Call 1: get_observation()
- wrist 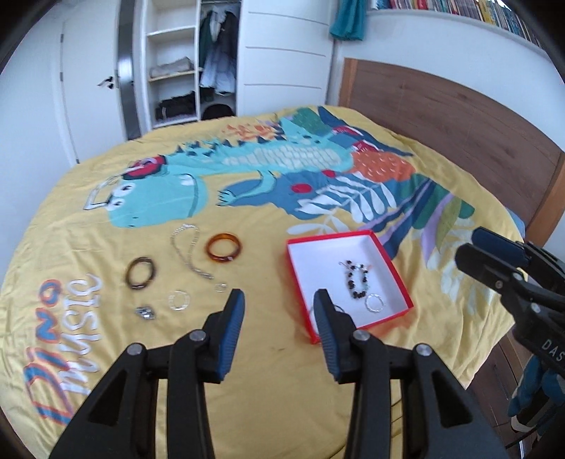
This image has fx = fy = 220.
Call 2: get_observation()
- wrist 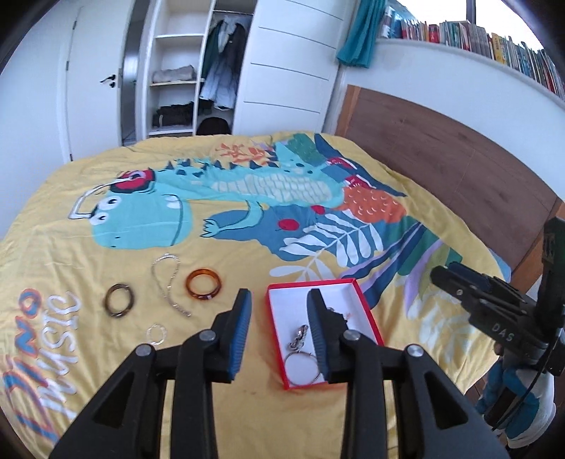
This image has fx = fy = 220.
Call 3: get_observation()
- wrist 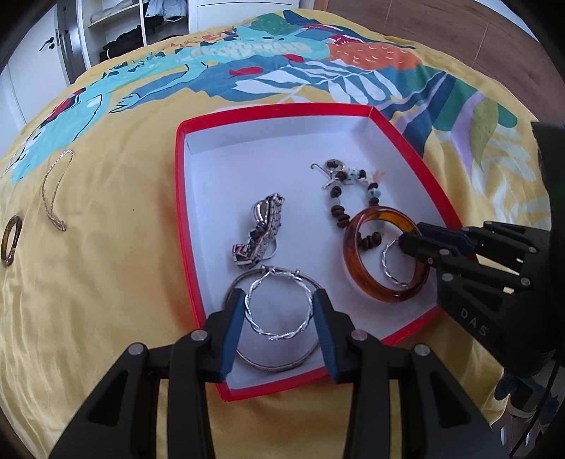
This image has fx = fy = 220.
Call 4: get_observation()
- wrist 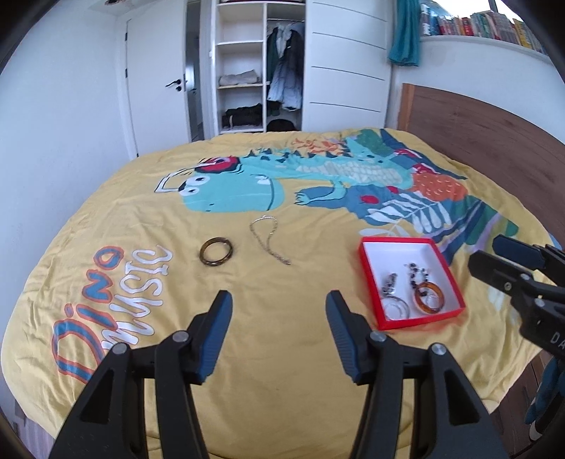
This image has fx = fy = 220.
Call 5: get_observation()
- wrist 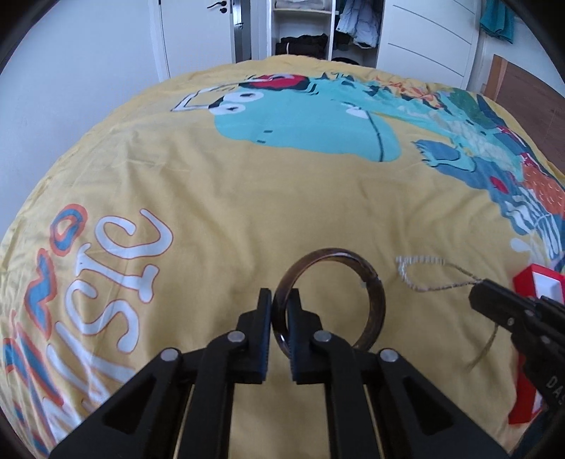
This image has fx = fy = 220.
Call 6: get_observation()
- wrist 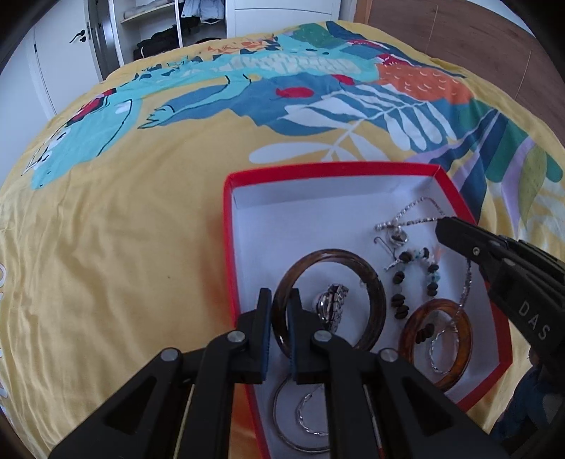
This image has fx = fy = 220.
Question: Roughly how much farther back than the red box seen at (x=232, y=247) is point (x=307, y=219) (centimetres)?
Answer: 4.1

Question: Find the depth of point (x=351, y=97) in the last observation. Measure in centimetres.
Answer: 27.7

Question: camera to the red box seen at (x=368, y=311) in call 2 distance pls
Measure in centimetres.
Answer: 41.2

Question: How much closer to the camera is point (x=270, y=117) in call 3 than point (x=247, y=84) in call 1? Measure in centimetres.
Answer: 106.0

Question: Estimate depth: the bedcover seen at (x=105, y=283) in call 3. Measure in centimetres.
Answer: 12.1

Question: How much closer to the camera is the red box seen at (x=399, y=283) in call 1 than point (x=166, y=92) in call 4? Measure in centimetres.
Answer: 100.9

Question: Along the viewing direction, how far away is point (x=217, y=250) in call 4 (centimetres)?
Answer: 46.7

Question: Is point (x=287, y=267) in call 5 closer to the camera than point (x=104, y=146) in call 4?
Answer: Yes.

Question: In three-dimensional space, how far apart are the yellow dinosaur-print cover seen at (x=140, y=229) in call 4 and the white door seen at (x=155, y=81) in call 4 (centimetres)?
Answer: 178.2

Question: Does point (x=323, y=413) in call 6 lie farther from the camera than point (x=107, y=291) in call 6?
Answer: No.

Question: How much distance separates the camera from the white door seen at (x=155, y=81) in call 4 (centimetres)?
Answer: 133.2

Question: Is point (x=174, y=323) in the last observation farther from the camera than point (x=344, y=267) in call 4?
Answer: No.

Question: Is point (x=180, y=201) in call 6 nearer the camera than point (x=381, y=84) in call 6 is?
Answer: Yes.

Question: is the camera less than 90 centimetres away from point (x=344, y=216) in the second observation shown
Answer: Yes.

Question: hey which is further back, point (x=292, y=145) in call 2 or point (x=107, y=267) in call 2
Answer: point (x=292, y=145) in call 2

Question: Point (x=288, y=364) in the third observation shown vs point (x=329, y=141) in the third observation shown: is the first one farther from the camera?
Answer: No.

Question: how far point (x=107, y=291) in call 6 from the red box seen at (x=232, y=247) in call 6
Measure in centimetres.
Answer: 12.3

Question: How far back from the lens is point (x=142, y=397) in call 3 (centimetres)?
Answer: 4.3

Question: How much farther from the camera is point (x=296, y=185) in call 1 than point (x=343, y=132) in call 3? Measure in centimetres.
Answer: 41.9

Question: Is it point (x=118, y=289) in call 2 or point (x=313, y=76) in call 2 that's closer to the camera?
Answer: point (x=118, y=289) in call 2

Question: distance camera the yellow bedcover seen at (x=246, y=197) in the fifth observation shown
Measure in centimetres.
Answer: 21.5

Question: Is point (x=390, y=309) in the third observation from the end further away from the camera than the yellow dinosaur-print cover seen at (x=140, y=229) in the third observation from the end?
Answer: No.

